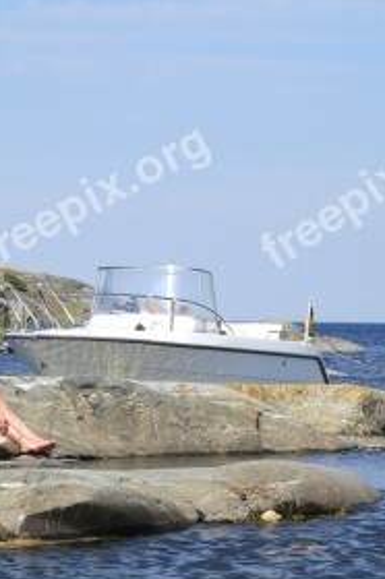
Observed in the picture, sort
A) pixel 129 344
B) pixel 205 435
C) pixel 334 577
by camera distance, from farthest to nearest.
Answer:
pixel 129 344
pixel 205 435
pixel 334 577

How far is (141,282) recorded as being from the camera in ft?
121

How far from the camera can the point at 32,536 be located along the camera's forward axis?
60.0 feet

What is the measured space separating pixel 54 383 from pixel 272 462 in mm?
6149

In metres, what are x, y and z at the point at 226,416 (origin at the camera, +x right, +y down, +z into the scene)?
(0.50, 1.87, 28.17)

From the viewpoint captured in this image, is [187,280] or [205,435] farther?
[187,280]

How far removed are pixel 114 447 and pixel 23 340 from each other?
32.7ft

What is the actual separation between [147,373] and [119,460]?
359 inches

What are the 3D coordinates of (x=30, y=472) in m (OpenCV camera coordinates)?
(-1.67, 1.88, 19.58)

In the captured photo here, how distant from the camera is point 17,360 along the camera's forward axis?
71825mm

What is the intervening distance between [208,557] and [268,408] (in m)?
11.7

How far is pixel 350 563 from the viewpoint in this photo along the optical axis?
17.7 meters

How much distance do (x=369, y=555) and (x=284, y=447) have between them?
35.0ft

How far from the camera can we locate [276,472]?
21.1m

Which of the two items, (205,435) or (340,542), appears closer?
(340,542)

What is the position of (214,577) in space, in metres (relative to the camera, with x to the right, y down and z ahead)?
(0.19, 2.50, 16.59)

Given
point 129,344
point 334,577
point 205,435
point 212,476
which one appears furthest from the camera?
point 129,344

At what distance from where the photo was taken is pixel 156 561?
687 inches

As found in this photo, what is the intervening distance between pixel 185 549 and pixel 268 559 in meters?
0.94

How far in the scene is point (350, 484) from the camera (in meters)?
21.9

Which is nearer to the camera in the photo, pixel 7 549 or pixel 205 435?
pixel 7 549

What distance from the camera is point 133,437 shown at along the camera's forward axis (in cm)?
2698

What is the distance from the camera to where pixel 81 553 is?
1787 centimetres
